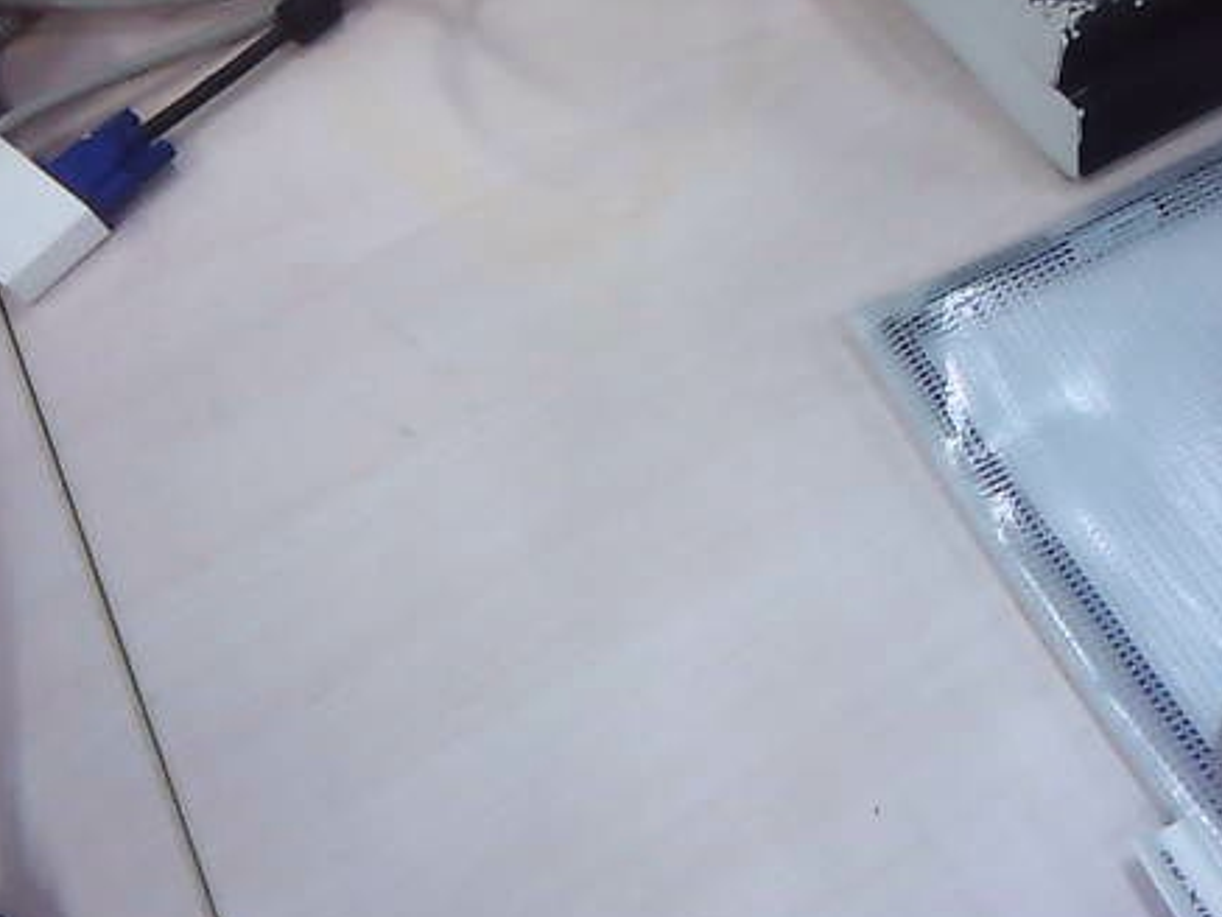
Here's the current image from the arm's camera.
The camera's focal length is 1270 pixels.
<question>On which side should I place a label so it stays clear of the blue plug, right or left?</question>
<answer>Right.</answer>
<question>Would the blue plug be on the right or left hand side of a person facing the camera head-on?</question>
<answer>Right.</answer>
